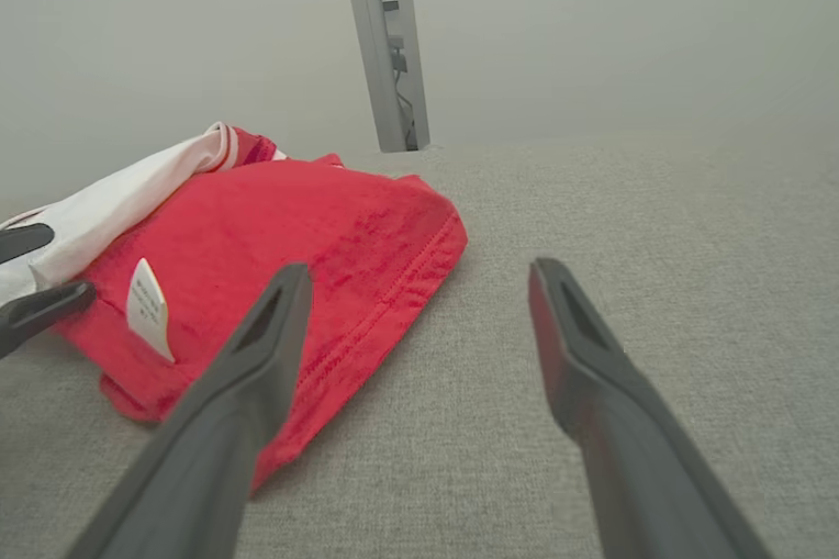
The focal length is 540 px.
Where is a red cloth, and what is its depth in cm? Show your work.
Location: (259, 216)
Edges: (141, 418), (362, 173)
Size in pixels = √((362 - 141)² + (418 - 173)²) = 330 px
Actual size ≈ 13.1 cm
Depth = focal length · actual size / size in pixels = 540 · 13.1 / 330 = 21.4 cm
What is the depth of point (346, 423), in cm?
20.2
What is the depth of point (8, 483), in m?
0.200
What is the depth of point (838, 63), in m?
0.624
